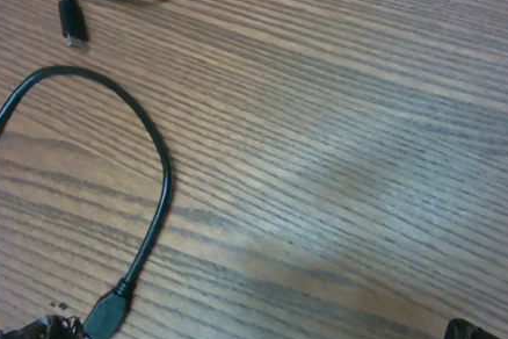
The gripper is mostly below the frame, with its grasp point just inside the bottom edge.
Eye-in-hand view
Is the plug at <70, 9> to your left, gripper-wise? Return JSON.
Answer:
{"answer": true}
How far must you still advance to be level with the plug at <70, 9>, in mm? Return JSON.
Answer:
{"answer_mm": 176}
